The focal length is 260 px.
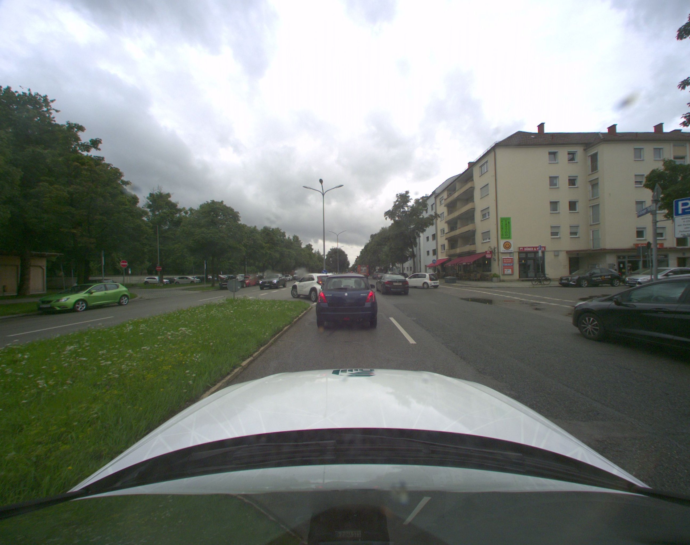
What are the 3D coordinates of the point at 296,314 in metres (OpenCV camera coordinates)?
(-1.72, 1.38, 8.35)

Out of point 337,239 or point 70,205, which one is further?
point 337,239

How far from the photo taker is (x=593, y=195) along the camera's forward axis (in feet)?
91.9

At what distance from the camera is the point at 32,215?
17.6m

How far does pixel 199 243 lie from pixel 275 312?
28.2m

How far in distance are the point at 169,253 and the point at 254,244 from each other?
11.7 m

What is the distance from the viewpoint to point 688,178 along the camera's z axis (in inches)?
462

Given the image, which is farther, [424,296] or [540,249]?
[540,249]

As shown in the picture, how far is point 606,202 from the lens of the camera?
26.5m

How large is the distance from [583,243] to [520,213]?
755cm

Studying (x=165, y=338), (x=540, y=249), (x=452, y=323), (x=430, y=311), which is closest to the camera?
(x=165, y=338)

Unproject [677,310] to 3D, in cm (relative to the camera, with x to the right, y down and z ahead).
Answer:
(540, 65, 426)

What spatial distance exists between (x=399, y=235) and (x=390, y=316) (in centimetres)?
2548

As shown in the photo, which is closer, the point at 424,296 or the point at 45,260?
the point at 424,296

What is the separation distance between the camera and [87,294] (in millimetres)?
13749

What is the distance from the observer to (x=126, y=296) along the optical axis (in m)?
16.0

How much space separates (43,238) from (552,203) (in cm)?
4797

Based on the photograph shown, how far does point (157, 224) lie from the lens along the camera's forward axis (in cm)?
3659

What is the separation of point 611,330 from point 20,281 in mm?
39130

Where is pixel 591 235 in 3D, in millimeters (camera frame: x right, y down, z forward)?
(26388, -3789, 28184)

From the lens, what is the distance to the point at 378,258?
60.4 m

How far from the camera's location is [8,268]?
22352mm

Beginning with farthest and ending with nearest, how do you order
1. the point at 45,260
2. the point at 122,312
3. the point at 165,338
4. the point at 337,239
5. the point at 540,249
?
1. the point at 337,239
2. the point at 45,260
3. the point at 540,249
4. the point at 122,312
5. the point at 165,338
